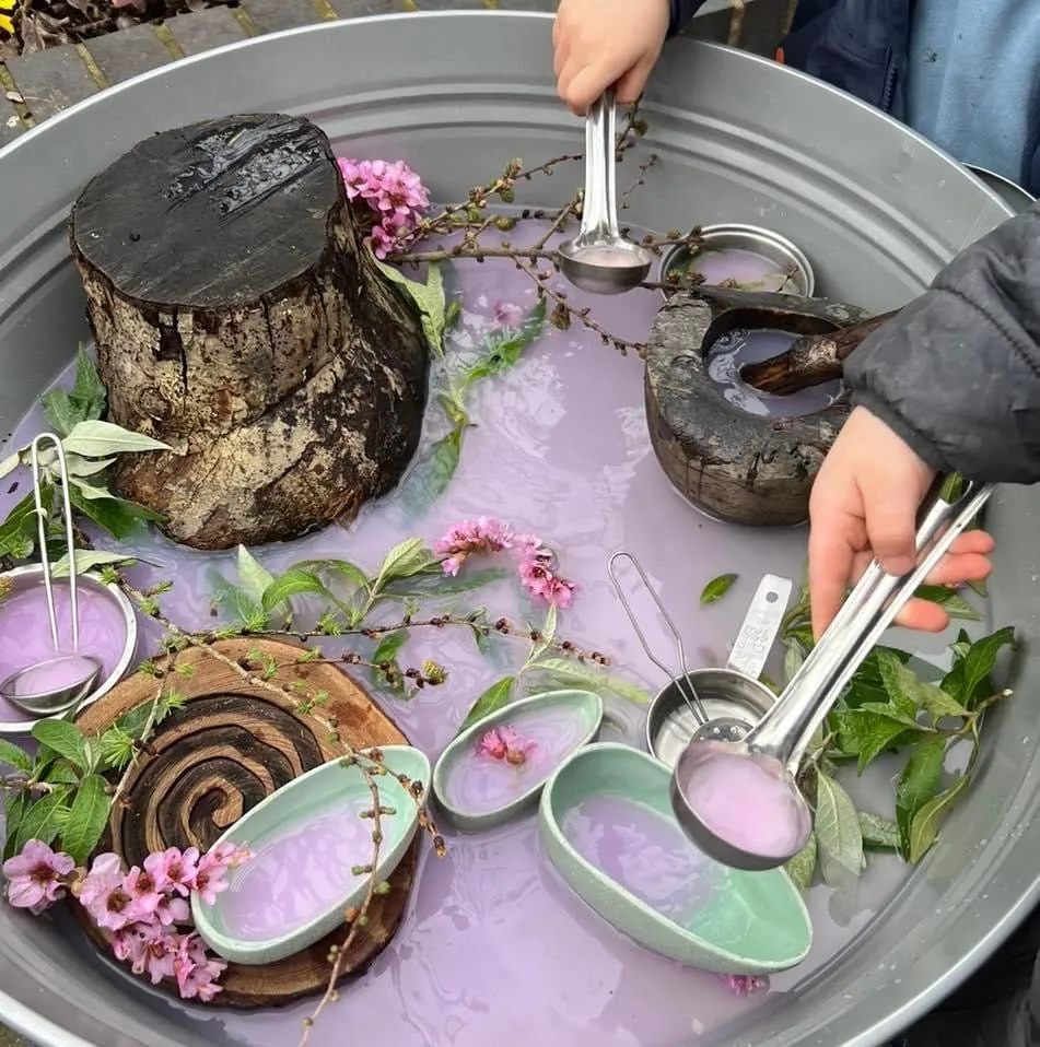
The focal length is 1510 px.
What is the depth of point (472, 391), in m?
0.857
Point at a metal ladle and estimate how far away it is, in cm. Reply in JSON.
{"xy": [816, 692], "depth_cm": 63.9}
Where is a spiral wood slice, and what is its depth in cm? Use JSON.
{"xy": [238, 776], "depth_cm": 69.6}
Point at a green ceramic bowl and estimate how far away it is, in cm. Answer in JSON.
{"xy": [655, 857], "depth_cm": 69.5}
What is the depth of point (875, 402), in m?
0.613
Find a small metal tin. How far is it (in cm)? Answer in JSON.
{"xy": [758, 247], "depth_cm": 89.5}
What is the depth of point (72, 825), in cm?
65.8
